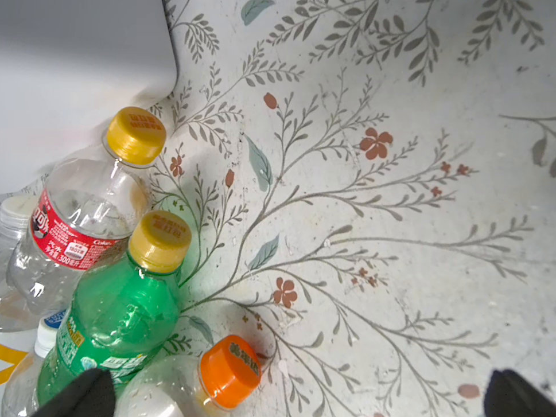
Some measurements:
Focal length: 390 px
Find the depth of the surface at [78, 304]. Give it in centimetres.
Around 23cm.
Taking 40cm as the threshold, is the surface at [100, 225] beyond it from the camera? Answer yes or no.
no
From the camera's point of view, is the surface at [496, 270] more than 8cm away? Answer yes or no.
yes
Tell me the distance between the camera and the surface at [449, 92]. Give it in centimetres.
Its depth is about 15cm.
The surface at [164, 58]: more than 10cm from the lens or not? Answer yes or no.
yes
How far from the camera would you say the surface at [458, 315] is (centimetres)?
About 16cm.
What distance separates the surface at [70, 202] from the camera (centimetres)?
The camera is 23cm from the surface at [70, 202].
